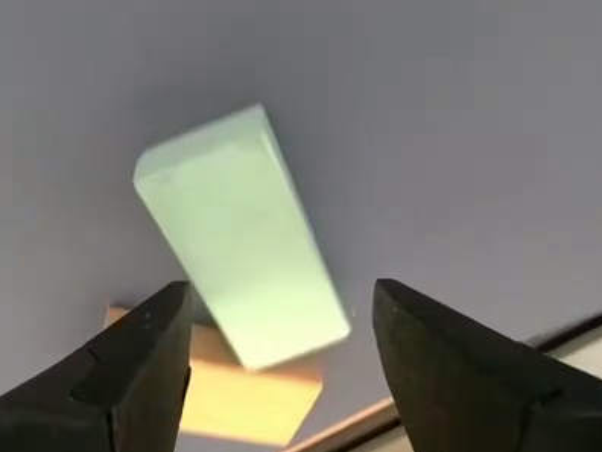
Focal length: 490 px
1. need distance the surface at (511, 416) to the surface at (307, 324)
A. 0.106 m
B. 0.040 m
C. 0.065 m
C
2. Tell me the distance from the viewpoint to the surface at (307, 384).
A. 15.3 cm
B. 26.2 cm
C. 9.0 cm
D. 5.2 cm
A
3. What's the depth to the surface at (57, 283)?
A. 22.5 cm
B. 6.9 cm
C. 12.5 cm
C
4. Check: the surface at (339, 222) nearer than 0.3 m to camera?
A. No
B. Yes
B
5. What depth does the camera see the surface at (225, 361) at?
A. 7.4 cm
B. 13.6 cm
B
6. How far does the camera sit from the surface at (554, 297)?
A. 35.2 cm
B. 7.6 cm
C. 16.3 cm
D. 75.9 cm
C
